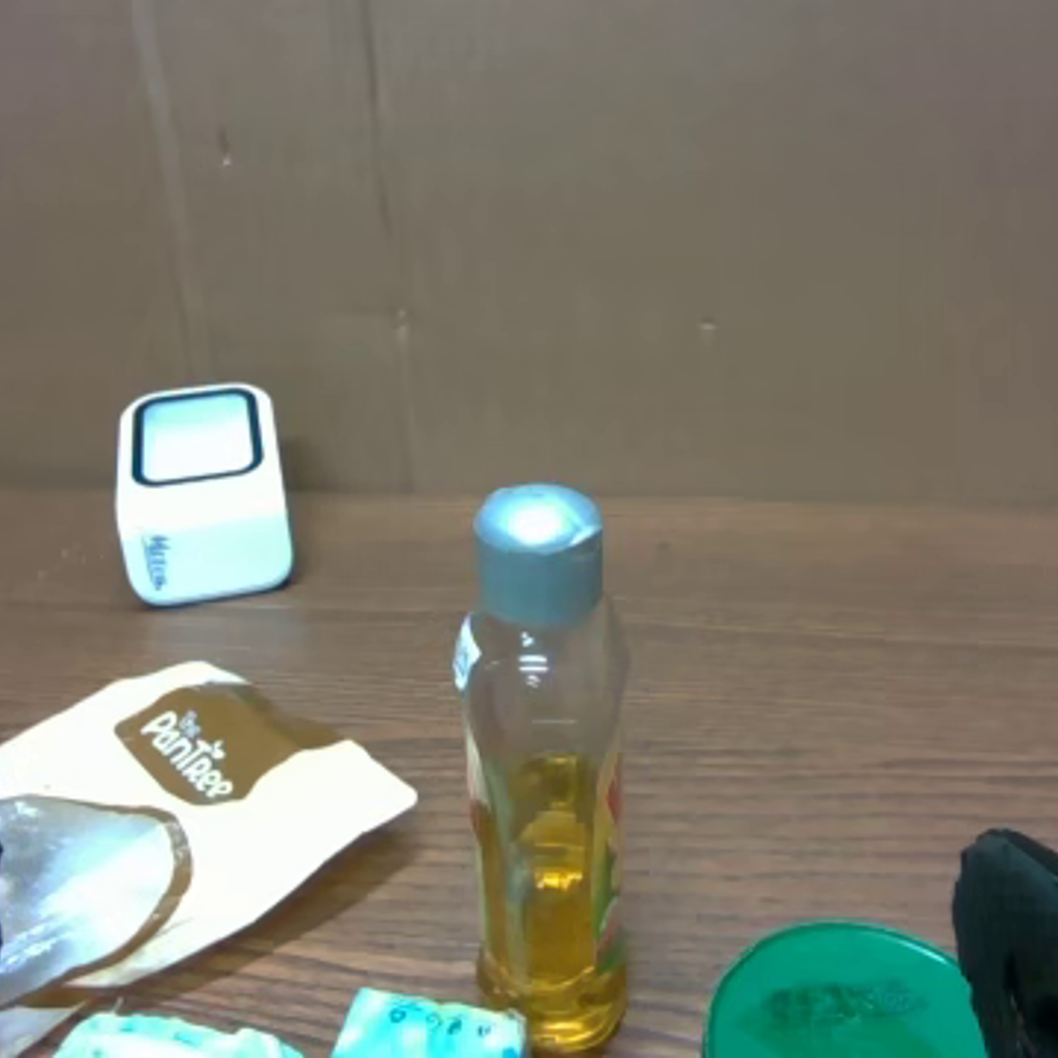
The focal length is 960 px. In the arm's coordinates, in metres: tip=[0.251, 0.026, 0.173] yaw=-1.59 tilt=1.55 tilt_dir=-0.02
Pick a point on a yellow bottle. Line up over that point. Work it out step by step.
Yellow bottle: at (539, 645)
Spot straight below the gripper: below the picture
Error right in the picture ≈ 0.006 m
Error up in the picture ≈ 0.122 m
Picture right, in the arm's axes = (cos(yaw), sin(yaw)) = (cos(-1.59), sin(-1.59)) = (-0.019, -1.000)
Picture up, in the arm's axes = (-sin(yaw), cos(yaw)) = (1.000, -0.019)
Move = error right · picture right + error up · picture up = 0.006 · (-0.019, -1.000) + 0.122 · (1.000, -0.019) = (0.122, -0.008) m
New position = tip + move = (0.251, 0.026) + (0.122, -0.008) = (0.373, 0.018) m
Length of the move = √(0.122² + (-0.008)²) = 0.122 m
Lined up before the move (within 0.02 m)? 0.122 ≥ 0.02, so no
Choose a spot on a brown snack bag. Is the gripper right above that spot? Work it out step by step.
Brown snack bag: at (171, 797)
Spot straight below the gripper: below the picture
Error right in the picture ≈ -0.128 m
Error up in the picture ≈ 0.194 m
Picture right, in the arm's axes = (cos(yaw), sin(yaw)) = (cos(-1.59), sin(-1.59)) = (-0.019, -1.000)
Picture up, in the arm's axes = (-sin(yaw), cos(yaw)) = (1.000, -0.019)
Move = error right · picture right + error up · picture up = -0.128 · (-0.019, -1.000) + 0.194 · (1.000, -0.019) = (0.196, 0.124) m
New position = tip + move = (0.251, 0.026) + (0.196, 0.124) = (0.447, 0.150) m
Length of the move = √(0.196² + 0.124²) = 0.232 m
Lined up (within 0.02 m)? 0.232 ≥ 0.02, so no
